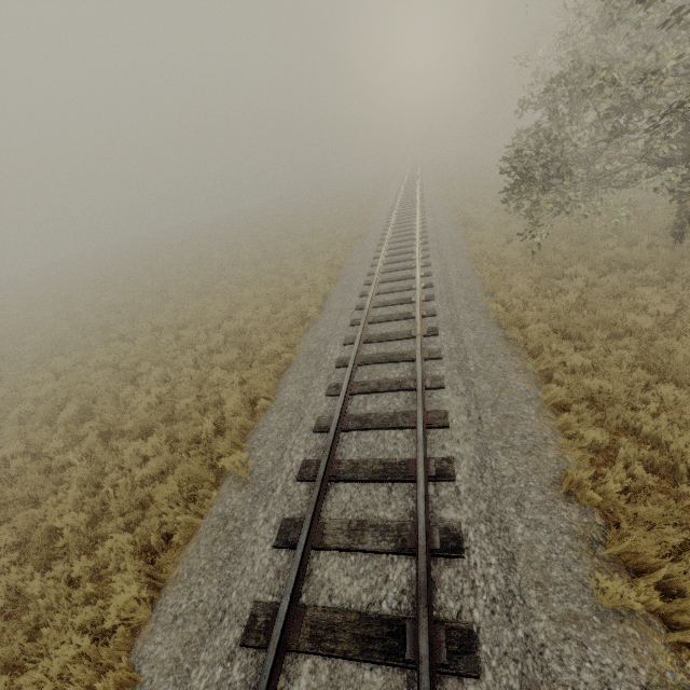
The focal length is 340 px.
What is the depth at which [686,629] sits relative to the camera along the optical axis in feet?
11.7

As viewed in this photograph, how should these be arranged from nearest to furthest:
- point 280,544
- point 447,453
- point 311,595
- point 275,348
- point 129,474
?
point 311,595 → point 280,544 → point 447,453 → point 129,474 → point 275,348

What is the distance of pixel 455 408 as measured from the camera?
20.7 feet

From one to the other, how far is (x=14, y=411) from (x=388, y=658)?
12627 mm

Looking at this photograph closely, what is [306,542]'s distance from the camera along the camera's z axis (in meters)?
4.60

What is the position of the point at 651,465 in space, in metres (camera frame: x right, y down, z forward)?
(4.61, 1.81, 5.19)

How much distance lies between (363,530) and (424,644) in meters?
1.45

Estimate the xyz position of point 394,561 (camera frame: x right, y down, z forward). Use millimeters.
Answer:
(605, 2665, 4254)

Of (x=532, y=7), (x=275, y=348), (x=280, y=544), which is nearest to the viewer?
(x=280, y=544)

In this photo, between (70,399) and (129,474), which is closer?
(129,474)

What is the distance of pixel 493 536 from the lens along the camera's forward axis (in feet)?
14.1

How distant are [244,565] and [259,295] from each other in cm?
1265

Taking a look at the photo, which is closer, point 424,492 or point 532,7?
point 424,492

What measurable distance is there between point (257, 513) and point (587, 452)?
5.30 metres

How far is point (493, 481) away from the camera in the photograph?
16.5 feet

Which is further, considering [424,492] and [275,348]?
[275,348]

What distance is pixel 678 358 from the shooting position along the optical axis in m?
6.41

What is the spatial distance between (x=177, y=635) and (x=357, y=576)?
2.32 m

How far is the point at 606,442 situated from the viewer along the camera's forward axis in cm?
532

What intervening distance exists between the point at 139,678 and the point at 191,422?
466 centimetres
